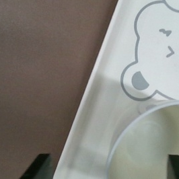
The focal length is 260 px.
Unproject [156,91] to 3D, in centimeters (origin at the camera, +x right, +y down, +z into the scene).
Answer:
(5.4, 0.1, 20.4)

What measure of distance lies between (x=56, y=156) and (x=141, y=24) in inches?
4.89

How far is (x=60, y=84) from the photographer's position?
209mm

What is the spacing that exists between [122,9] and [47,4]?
2.31 inches

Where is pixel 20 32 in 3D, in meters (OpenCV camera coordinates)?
(-0.053, -0.044, 0.207)

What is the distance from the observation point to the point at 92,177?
0.683 feet

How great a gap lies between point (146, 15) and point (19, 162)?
0.152 m

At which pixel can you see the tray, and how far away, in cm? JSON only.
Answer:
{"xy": [103, 66], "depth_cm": 20.3}

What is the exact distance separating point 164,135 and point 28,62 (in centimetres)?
12.1

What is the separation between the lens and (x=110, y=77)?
20.4cm

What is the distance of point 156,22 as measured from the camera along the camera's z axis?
0.200 meters

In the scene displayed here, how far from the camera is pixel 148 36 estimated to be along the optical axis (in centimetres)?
20.1

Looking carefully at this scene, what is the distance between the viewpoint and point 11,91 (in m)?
0.211

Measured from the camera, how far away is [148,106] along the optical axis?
0.668ft

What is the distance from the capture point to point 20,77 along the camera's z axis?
0.210m
